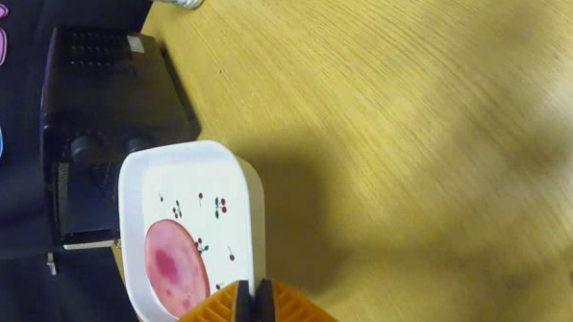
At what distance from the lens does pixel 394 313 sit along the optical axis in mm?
186

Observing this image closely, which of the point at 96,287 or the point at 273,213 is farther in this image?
the point at 96,287

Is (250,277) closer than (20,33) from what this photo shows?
Yes

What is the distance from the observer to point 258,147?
0.293m

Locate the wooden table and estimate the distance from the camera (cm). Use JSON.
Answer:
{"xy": [454, 86], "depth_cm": 16.2}

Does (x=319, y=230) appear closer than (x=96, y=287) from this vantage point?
Yes

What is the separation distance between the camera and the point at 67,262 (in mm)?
942

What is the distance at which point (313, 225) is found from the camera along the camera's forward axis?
0.242 meters

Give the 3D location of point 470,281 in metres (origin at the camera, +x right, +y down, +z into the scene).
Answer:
(0.111, 0.081, 0.151)

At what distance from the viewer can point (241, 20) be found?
0.314 meters

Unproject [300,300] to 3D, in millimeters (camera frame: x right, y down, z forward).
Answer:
(7, 68, 122)

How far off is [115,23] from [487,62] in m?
0.780

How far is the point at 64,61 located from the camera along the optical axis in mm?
303

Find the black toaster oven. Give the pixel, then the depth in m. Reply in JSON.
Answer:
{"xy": [98, 115], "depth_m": 0.287}

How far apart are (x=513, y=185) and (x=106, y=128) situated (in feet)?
1.162

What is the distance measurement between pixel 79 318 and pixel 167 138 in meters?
1.030

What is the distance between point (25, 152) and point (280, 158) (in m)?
0.907

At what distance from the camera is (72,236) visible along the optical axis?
1.455 feet

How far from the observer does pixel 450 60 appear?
162mm

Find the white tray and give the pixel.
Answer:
[233, 183]
